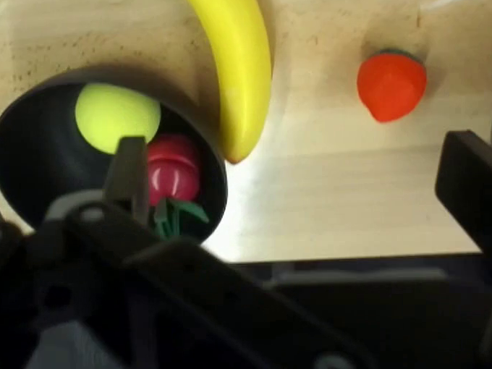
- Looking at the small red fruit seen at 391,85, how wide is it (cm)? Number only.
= 4.4
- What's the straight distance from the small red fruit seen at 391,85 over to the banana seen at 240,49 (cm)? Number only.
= 9.7
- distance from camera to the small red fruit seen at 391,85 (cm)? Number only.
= 33.1
